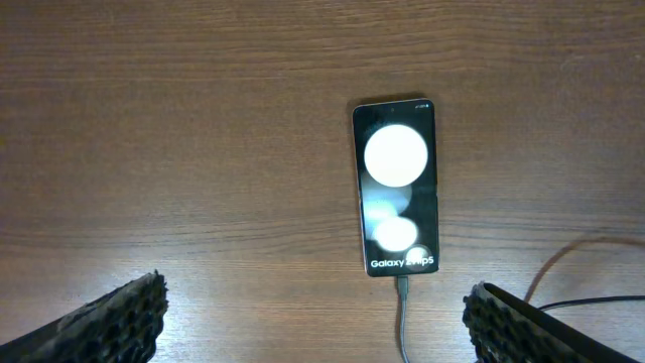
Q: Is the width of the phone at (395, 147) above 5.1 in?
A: no
